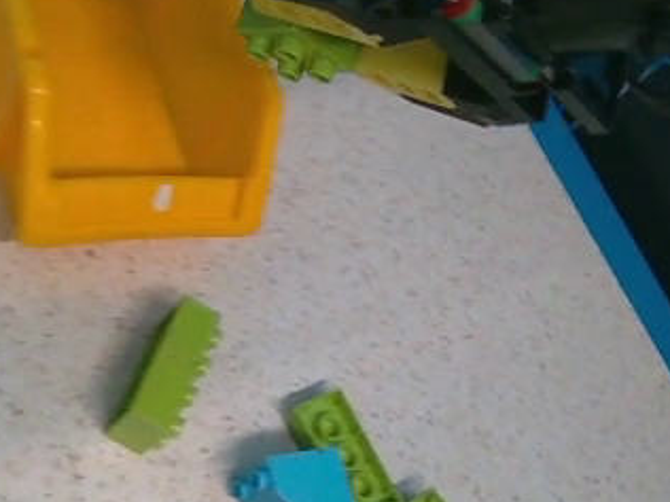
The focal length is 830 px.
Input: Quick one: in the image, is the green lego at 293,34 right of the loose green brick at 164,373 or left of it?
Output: Right.
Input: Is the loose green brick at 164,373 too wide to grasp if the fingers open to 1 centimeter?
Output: Yes.
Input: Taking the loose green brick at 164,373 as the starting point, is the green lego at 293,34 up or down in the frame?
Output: Up.
